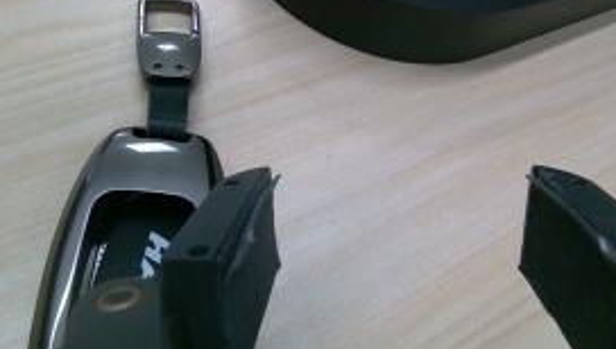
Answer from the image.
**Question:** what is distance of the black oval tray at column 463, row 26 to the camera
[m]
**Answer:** 0.183 meters

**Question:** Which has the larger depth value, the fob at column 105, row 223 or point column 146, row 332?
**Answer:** The fob at column 105, row 223

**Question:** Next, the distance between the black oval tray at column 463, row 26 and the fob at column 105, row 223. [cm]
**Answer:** 14.1 centimeters

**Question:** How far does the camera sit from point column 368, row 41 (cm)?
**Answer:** 19.2 centimeters

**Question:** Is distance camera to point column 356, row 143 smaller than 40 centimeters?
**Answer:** Yes

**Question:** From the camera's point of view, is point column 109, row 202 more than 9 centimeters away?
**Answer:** Yes

